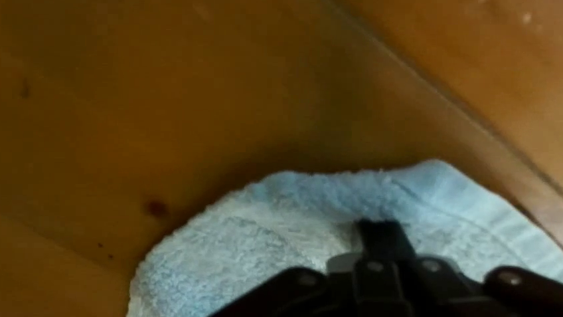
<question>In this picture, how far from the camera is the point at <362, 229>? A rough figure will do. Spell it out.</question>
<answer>Fifteen centimetres</answer>
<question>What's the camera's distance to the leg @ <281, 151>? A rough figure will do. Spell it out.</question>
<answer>Leg not found</answer>
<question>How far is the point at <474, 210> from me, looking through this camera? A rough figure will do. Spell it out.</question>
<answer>Sixteen centimetres</answer>
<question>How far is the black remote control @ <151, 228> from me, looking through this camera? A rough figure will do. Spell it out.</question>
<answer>Not in the image</answer>
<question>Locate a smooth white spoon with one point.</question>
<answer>Can't see any smooth white spoon</answer>
